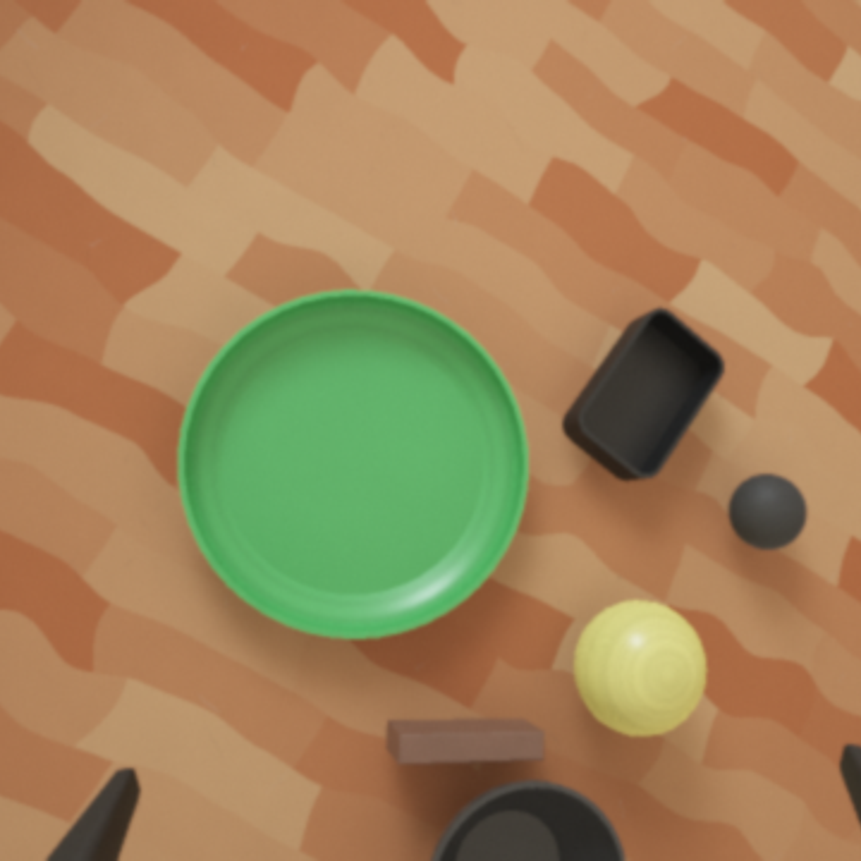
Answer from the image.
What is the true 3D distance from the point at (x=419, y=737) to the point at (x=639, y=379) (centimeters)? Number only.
22.7

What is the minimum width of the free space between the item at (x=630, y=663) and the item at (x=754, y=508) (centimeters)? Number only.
6.3

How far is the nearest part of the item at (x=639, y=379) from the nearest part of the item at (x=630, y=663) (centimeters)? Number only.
6.4

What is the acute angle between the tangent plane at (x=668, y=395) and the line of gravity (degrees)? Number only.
89

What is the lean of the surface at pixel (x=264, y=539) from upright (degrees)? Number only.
89

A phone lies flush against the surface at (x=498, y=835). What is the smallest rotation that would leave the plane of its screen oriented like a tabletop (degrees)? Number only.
0

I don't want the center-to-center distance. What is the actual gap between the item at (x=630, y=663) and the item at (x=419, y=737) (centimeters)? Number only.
2.6

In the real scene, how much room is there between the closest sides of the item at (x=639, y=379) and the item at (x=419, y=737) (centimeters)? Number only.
13.8

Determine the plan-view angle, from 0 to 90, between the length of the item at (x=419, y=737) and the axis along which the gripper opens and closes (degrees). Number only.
4

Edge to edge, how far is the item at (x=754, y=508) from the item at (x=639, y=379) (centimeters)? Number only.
4.6

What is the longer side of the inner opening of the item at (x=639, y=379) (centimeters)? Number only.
8.1

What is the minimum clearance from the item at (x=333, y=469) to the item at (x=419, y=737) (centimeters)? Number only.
4.4

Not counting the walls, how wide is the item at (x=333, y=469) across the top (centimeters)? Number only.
16.6

